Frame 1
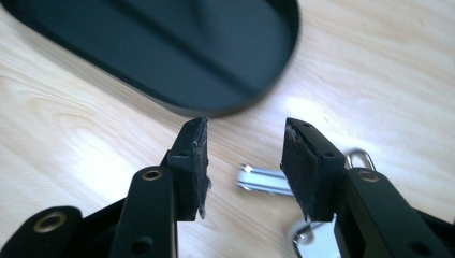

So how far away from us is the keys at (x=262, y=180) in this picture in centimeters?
17.1 cm
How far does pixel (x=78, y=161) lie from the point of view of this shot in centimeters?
20.0 cm
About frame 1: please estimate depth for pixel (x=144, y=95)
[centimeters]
18.8 cm
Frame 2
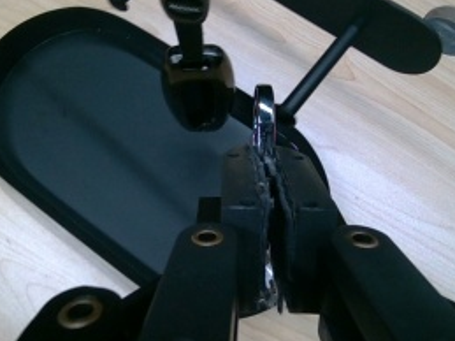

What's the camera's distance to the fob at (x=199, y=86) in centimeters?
20.2 cm
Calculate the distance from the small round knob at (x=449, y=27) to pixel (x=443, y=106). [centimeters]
7.6 cm
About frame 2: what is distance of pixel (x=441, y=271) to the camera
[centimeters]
28.1 cm
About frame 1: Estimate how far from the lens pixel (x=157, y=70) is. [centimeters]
21.3 cm
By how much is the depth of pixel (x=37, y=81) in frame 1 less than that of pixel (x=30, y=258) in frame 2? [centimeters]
7.3 cm
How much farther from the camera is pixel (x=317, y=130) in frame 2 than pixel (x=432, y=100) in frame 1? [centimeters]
10.9 cm
